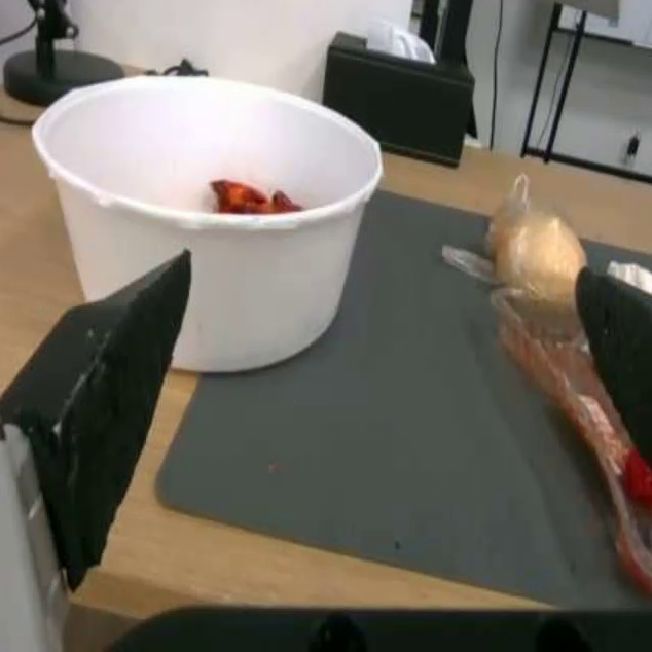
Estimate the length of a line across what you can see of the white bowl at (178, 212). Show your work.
Actual size ≈ 18.0 cm
Endpoints: (49, 170), (348, 268)
Size in pixels = √((348 − 49)² + (268 − 170)²) = 315 px
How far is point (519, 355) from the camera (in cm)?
37.7
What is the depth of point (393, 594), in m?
0.232
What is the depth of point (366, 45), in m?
0.720
